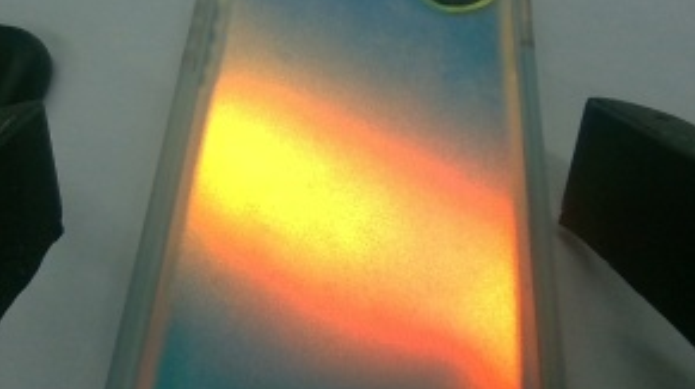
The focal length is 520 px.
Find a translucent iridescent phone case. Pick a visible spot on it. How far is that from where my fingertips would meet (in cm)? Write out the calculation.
Where the fingertips would meet: at (314, 158), depth ≈ 11.2 cm
Translucent iridescent phone case: at (340, 294), depth ≈ 9.8 cm
Forward = object depth - fingertip depth = 9.8 - 11.2 = -1.4 cm
Right of the fingertips ≈ 0.4 cm
Down from the fingertips ≈ 2.5 cm
Distance = √(forward² + right² + down²) = √((-1.4)² + 0.4² + 2.5²) = 2.9 cm
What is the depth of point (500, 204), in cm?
10.0
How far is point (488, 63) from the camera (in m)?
0.11
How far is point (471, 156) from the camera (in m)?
0.10
